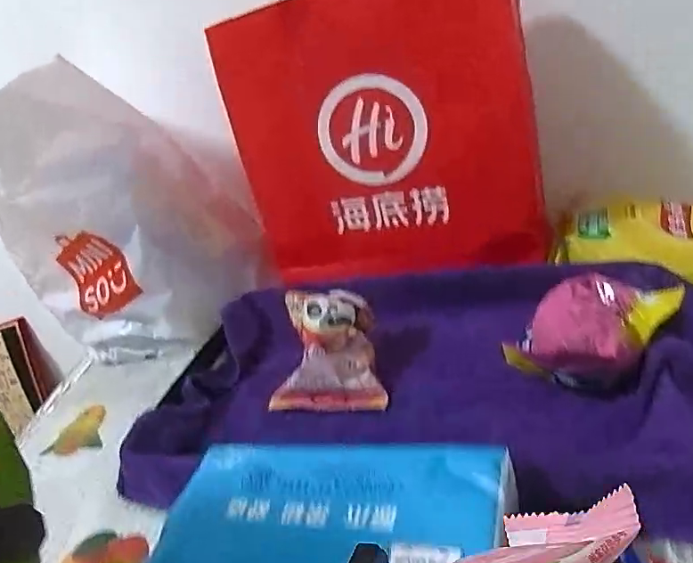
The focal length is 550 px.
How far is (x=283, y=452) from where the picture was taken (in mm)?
244

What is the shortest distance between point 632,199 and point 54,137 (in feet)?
1.636

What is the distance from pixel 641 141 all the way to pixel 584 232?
13.0 centimetres

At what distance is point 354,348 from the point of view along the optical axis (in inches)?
14.02

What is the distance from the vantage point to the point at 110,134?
1.438ft

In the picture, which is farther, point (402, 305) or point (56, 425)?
point (56, 425)

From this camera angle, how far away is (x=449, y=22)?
34.0 centimetres

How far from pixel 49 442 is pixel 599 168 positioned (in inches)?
22.46

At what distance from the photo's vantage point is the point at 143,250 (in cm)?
46.0

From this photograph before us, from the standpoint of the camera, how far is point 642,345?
0.266 meters

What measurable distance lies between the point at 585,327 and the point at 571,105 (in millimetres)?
273

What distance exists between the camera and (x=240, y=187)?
58.4 cm

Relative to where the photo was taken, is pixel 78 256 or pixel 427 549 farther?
pixel 78 256

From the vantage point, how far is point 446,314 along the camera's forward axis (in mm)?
420

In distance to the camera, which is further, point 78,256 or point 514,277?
point 78,256

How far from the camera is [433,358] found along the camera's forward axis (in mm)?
376

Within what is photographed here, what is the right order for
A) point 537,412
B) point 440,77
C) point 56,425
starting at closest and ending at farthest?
point 537,412, point 440,77, point 56,425

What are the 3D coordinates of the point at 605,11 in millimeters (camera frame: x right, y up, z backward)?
(203, 254, -409)

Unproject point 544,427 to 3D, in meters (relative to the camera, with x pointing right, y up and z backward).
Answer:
(0.109, -0.079, -0.282)

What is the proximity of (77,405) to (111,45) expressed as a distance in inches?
15.59

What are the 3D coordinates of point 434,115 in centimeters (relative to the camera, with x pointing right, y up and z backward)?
(5.6, 11.9, -37.5)

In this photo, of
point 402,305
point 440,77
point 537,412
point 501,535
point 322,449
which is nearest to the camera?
point 501,535

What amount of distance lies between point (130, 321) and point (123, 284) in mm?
44
